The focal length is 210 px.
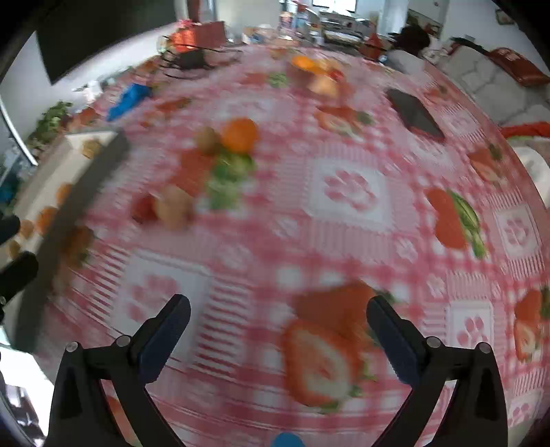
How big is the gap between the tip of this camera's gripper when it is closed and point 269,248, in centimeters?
3.2

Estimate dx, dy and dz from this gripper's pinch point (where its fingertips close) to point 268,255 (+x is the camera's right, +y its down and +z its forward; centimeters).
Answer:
(-0.7, -2.3, 1.2)

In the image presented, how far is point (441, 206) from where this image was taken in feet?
0.55

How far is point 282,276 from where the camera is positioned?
13.4 cm

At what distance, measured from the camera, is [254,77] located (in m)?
0.29

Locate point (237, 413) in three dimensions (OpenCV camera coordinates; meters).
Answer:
(-0.023, 0.105, 0.090)

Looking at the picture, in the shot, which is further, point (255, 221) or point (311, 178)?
point (311, 178)

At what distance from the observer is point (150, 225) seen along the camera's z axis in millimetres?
151

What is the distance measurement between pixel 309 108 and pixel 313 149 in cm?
8.9

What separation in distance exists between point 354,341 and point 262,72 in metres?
0.42

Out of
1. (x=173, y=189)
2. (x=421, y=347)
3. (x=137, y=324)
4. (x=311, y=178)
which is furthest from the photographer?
(x=311, y=178)

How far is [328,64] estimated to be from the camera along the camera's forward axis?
24.0cm

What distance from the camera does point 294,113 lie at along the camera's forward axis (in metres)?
0.23

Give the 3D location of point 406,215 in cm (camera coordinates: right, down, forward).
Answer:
(11.2, -1.7, 16.0)

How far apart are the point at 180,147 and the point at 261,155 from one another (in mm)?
92

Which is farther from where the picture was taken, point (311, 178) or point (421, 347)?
point (311, 178)

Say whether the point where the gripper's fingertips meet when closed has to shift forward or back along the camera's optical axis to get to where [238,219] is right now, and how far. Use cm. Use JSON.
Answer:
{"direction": "forward", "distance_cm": 2.4}

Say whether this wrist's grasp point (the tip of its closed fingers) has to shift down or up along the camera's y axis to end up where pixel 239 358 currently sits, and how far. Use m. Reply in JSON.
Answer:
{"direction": "down", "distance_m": 0.036}

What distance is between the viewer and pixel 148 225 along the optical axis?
0.15m

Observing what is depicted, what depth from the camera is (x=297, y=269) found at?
136 millimetres

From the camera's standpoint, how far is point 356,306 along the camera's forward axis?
124mm

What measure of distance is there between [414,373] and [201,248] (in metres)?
0.14

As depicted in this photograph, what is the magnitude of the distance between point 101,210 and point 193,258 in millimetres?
127

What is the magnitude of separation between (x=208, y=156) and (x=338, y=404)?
0.23 meters

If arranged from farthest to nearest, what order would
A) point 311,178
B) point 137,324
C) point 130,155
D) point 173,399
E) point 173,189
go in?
1. point 130,155
2. point 311,178
3. point 173,189
4. point 137,324
5. point 173,399

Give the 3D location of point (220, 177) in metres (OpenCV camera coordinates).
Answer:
(-0.049, -0.049, 0.174)
